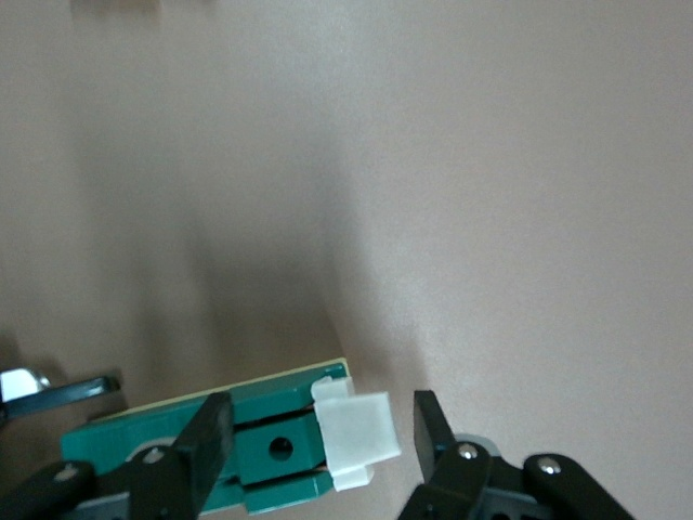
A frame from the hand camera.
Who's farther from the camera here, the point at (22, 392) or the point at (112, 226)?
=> point at (112, 226)
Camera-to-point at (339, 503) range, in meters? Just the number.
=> 0.194
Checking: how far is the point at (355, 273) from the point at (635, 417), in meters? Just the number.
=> 0.154
